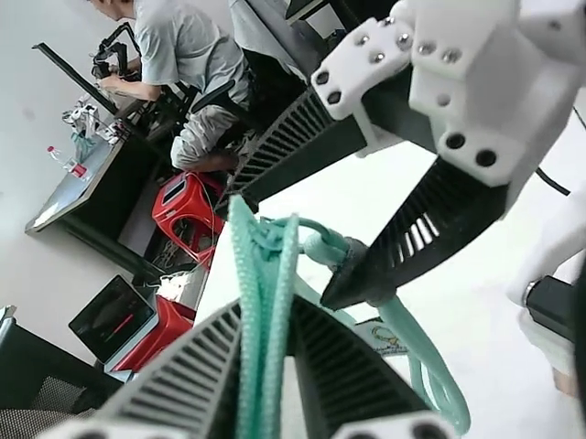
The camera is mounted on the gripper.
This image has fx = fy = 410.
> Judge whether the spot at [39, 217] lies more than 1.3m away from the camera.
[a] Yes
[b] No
[a]
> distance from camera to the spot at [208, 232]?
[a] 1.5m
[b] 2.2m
[b]
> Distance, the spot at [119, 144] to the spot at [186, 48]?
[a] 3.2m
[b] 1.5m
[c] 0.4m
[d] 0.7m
[d]
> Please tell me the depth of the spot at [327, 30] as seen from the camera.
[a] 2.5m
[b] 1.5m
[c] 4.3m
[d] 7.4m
[a]
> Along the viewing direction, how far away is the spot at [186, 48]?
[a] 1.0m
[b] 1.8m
[b]
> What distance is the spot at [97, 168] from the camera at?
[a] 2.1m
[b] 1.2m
[a]
